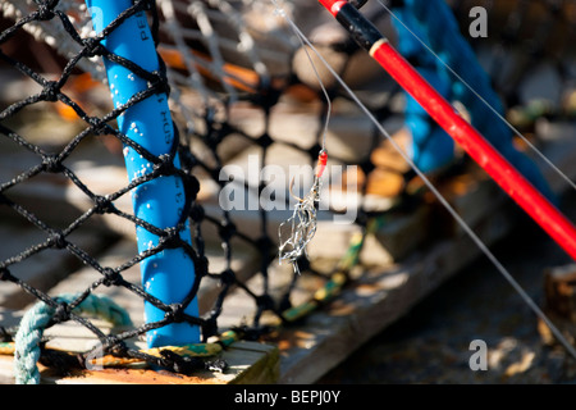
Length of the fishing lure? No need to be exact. 60 millimetres
